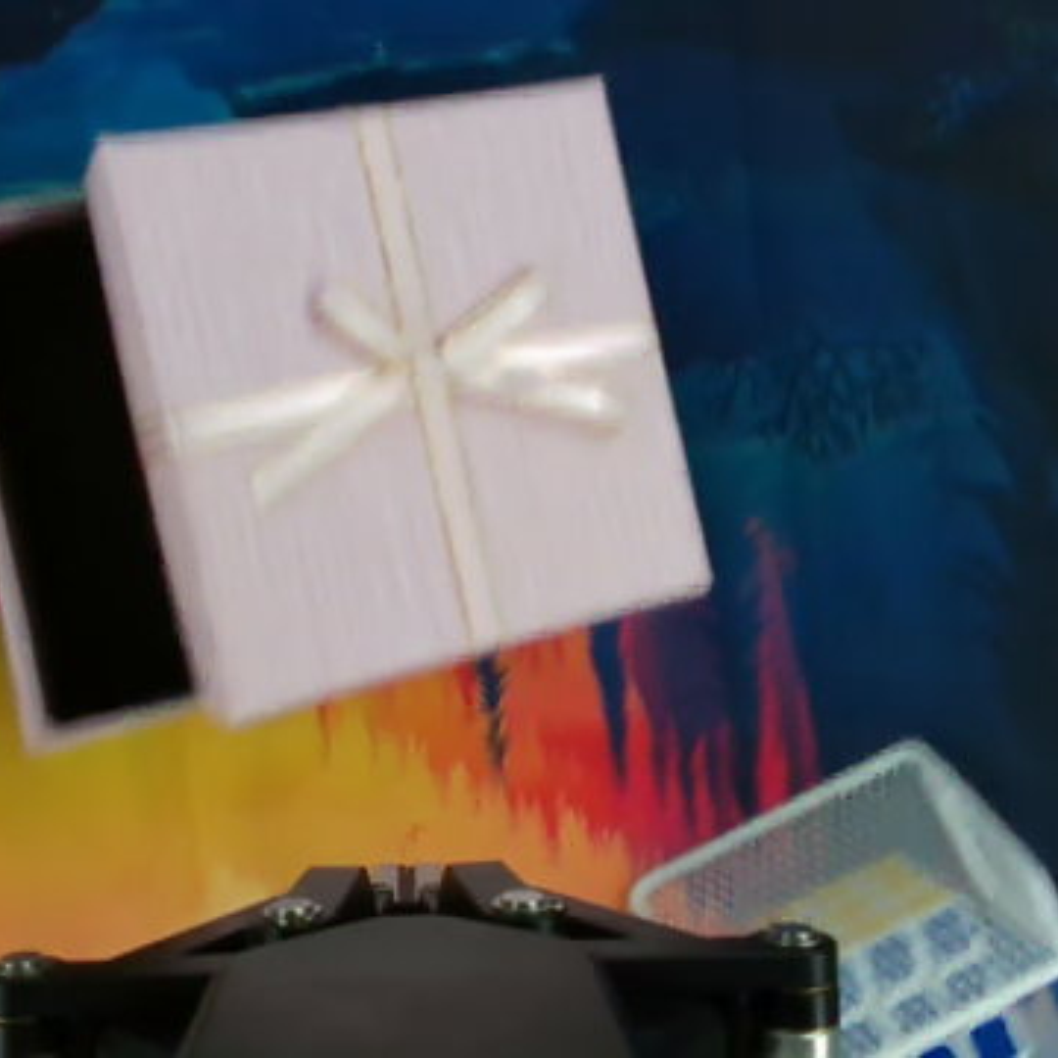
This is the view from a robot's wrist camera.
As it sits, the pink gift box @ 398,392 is 9.9 centimeters tall.
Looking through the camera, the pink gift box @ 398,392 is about 36.3 centimeters away.
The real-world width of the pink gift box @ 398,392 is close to 15.1 centimeters.
